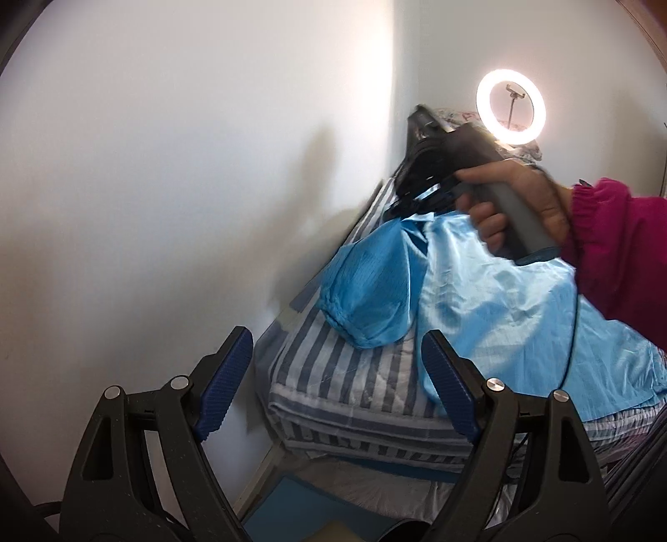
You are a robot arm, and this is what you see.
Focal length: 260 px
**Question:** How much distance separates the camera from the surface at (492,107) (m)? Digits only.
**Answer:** 0.618

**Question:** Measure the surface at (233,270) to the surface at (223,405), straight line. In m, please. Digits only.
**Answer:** 0.163

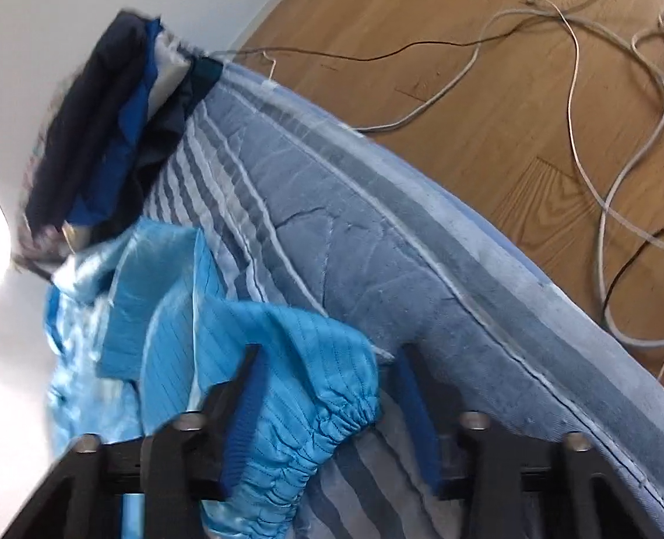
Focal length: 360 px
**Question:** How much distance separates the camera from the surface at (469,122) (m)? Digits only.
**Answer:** 0.514

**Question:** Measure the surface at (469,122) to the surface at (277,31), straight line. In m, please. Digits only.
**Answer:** 1.130

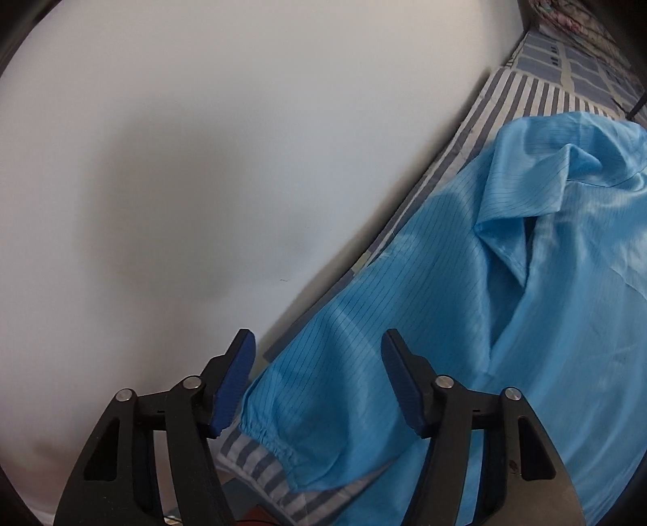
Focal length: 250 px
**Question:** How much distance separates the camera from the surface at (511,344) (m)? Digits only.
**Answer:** 0.141

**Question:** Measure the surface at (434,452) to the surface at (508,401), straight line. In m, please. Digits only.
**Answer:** 0.039

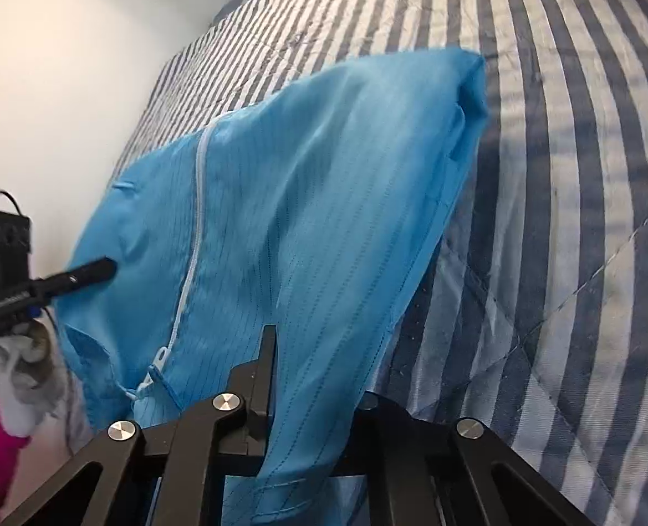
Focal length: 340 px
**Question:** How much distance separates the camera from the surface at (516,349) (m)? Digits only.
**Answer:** 0.140

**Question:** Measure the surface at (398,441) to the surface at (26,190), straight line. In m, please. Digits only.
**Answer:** 0.568

